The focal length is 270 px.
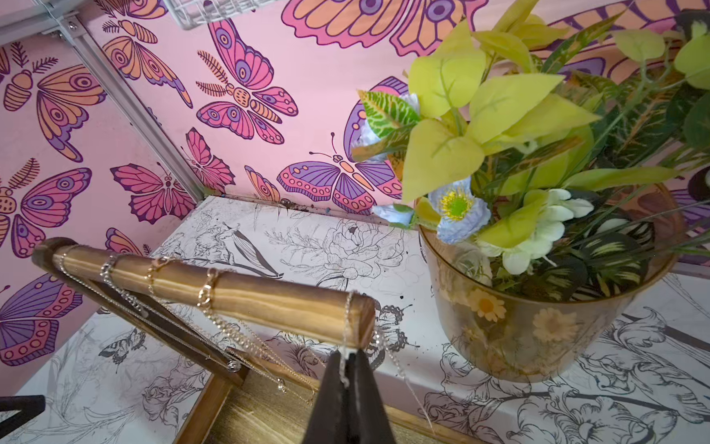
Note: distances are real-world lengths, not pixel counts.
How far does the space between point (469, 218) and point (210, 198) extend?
64.5 cm

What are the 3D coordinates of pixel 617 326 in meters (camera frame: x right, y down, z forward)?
(0.265, 0.098, 0.291)

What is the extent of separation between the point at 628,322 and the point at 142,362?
2.006 feet

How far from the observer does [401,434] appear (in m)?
0.275

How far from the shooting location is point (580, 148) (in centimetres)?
20.8

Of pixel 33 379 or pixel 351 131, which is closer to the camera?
pixel 351 131

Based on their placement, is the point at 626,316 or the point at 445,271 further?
the point at 626,316

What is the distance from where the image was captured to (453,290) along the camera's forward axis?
0.733 ft

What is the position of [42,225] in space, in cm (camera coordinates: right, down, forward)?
(-56.7, 0.6, 48.1)

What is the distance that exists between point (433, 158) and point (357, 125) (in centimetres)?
29.7

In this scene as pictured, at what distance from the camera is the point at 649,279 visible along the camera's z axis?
160 mm

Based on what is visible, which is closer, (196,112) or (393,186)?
(393,186)

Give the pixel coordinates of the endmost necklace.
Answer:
(347, 318)

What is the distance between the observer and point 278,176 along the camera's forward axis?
54.8cm

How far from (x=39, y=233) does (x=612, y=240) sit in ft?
2.626

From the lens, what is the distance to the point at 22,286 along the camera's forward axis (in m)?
0.470

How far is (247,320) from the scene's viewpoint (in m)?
0.114

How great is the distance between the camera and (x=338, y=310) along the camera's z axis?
3.71 inches
